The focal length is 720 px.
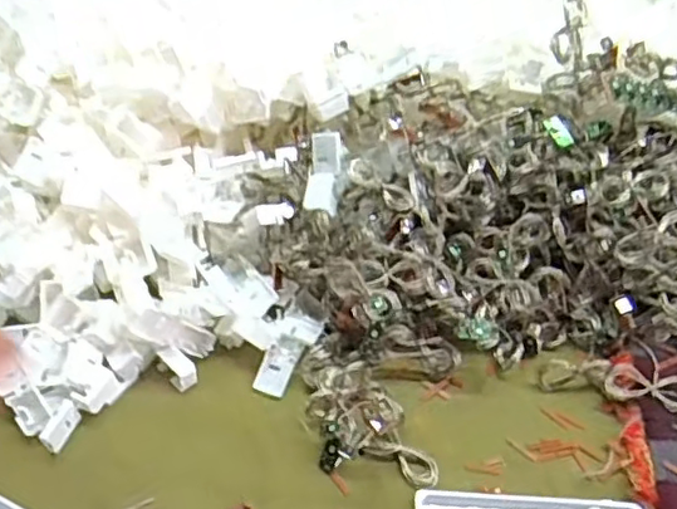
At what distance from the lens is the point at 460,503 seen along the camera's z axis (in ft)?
1.27

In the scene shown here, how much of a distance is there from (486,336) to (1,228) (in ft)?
1.00

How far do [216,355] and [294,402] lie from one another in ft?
0.20

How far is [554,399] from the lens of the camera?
1.463ft

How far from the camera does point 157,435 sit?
0.42 meters

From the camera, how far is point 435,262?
0.45 meters

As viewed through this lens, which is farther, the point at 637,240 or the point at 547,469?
the point at 637,240

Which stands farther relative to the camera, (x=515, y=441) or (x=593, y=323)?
(x=593, y=323)

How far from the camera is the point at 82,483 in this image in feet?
1.30

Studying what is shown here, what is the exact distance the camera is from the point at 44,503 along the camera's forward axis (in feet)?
1.26

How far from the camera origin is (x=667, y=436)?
0.41m

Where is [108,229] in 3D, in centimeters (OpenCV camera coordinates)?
(-14.3, -1.4, 45.4)

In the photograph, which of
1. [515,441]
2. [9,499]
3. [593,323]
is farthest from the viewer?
[593,323]

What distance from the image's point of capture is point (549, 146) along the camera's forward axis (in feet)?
1.57

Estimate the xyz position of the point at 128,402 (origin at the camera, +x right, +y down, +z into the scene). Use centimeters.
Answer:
(-12.8, 9.1, 43.4)

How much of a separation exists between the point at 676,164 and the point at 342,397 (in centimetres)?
26.3

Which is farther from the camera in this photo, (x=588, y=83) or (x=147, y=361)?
(x=588, y=83)

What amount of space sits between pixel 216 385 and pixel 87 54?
236 mm

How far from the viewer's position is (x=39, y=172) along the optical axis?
0.47 meters

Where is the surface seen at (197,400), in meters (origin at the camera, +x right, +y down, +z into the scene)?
(-0.086, 0.090, 0.435)

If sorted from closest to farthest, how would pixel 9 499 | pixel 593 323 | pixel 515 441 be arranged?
pixel 9 499 → pixel 515 441 → pixel 593 323

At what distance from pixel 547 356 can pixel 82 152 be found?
0.33 meters

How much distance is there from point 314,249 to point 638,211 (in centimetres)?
20.7
